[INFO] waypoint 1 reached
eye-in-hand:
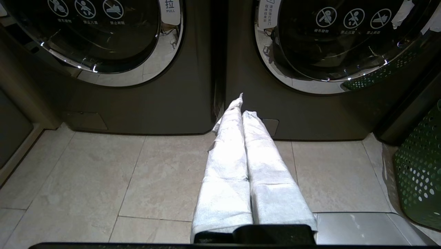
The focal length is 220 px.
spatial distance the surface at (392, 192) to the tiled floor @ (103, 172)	45 inches.
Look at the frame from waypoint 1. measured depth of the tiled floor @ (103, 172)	37 inches.
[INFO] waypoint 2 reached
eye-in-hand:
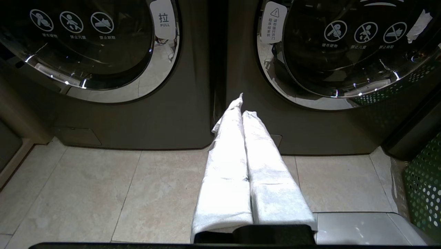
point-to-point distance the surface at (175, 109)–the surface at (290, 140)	18 inches.
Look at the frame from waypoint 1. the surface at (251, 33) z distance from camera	26 inches.
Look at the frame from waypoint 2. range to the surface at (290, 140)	36 inches.
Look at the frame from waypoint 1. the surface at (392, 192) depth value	35 inches.
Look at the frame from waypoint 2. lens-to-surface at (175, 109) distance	32 inches.
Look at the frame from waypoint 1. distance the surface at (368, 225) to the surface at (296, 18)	23 inches.
